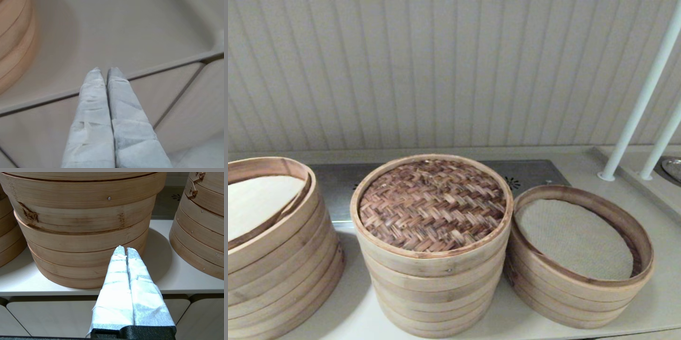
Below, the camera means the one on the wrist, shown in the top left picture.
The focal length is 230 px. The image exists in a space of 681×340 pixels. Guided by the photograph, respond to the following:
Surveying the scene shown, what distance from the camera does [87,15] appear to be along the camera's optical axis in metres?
0.417

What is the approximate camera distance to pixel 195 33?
1.403 feet

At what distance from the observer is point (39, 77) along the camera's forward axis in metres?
0.347

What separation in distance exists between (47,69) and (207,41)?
27.2 centimetres

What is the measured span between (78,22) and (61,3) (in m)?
0.056

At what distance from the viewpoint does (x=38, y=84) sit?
340 mm

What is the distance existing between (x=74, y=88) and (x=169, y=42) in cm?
18.1

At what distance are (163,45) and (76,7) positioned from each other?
0.169 meters

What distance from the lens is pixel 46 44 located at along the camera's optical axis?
14.91 inches

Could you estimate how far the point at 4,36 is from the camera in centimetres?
26.8

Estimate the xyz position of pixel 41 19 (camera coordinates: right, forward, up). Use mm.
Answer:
(-125, 404, 114)

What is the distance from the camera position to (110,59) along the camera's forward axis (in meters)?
0.374

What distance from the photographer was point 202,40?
42.2cm

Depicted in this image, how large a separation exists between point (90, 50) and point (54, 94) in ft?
0.311

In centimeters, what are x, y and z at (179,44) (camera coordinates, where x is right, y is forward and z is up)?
(11.1, 41.2, 6.6)

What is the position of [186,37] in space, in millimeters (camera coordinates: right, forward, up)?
(126, 421, 80)

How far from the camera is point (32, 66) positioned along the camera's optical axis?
1.167 ft

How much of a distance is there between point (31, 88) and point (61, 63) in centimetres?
6.2
